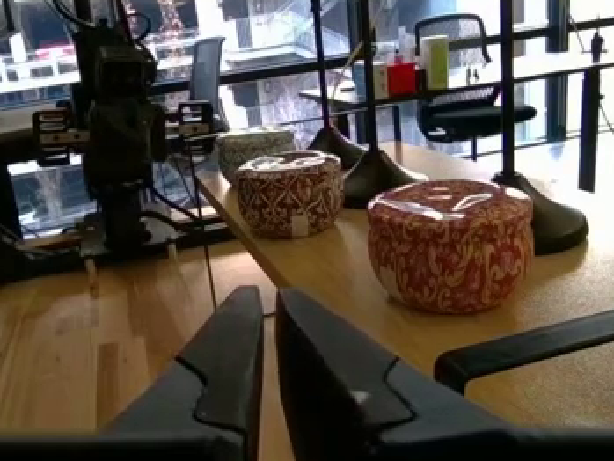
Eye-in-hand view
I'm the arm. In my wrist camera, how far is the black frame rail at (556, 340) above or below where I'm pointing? 2.0 inches down
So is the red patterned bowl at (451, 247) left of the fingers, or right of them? right
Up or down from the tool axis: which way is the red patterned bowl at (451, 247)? down
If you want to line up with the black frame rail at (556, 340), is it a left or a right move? right
